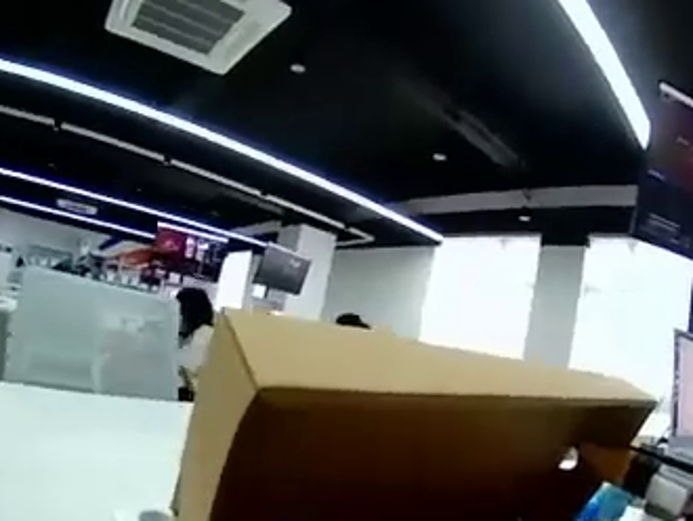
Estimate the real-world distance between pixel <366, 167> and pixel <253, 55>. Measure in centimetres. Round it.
About 204 cm

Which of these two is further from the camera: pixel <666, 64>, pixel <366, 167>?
Pixel <366, 167>

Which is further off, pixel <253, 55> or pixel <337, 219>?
Pixel <337, 219>

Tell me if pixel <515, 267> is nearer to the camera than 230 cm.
No

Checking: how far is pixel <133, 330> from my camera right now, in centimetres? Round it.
About 101 cm

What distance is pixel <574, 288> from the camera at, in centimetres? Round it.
About 479 cm

